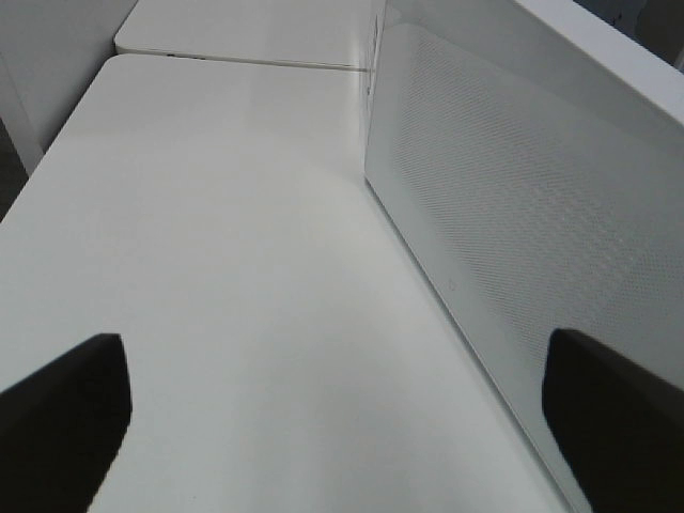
Query: camera to the point at (292,446) distance pls
[a] 346 millimeters [b] 205 millimeters
Result: a
Query: camera to the point at (98,327) distance pls
[a] 185 millimeters [b] 878 millimeters [c] 403 millimeters
Result: c
Query: camera to the point at (60,90) distance pls
[a] 588 millimeters [b] 372 millimeters
Result: a
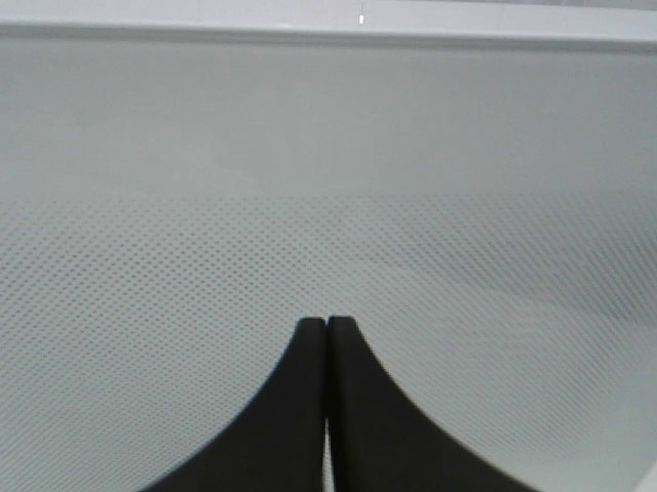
Query: camera to the point at (246,478) distance pls
[a] 61 millimeters [b] 88 millimeters
Result: a
Query: camera to the point at (255,417) distance pls
[a] 228 millimeters [b] 132 millimeters [c] 45 millimeters [d] 77 millimeters
Result: d
Query: camera to the point at (428,245) distance pls
[a] 109 millimeters [b] 233 millimeters
Result: b
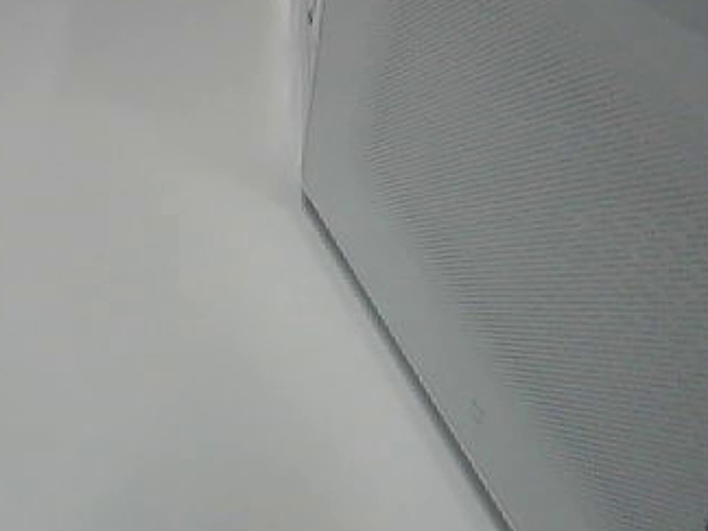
Query: camera to the point at (652,398) distance pls
[a] 2095 millimeters [b] 316 millimeters [c] 593 millimeters [d] 1115 millimeters
Result: b
Query: camera to the point at (92,169) distance pls
[a] 531 millimeters [b] 4003 millimeters [c] 2042 millimeters [d] 1041 millimeters
Result: a
Query: camera to the point at (36,112) distance pls
[a] 558 millimeters [b] 973 millimeters
Result: a
